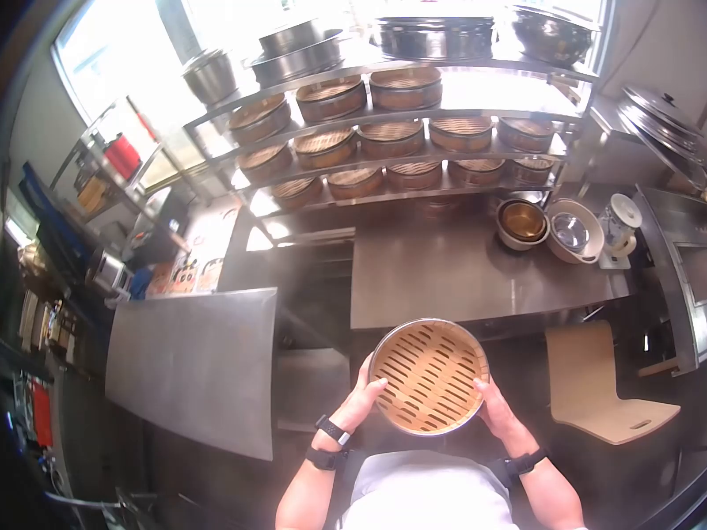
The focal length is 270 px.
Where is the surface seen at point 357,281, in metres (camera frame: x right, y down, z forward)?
(0.021, 0.089, 1.476)

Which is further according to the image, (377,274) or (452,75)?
(377,274)

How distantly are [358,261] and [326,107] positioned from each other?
0.86 meters

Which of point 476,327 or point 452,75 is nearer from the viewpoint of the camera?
point 452,75

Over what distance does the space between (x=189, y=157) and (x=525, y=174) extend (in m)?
1.52

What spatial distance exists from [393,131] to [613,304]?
144.7 centimetres

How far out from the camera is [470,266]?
1527mm

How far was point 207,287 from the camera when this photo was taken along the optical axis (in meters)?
1.07

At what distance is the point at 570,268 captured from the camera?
31.54 inches

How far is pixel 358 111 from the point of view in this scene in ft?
2.21

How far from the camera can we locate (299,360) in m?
1.68

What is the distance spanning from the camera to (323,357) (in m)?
1.74

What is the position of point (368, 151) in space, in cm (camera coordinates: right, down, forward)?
(3.7, -35.2, 79.4)

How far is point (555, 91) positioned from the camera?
62.0cm

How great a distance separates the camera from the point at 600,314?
1049mm

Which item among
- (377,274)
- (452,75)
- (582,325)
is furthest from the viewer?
(377,274)

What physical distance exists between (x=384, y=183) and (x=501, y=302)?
1.58 metres

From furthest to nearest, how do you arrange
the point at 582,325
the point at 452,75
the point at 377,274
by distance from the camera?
1. the point at 377,274
2. the point at 582,325
3. the point at 452,75

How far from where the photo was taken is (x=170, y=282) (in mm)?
1175

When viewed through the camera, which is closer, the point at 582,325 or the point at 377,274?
the point at 582,325

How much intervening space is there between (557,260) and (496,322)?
394mm

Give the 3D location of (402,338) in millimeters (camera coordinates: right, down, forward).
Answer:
(88, 138, 487)

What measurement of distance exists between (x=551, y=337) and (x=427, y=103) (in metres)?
0.99
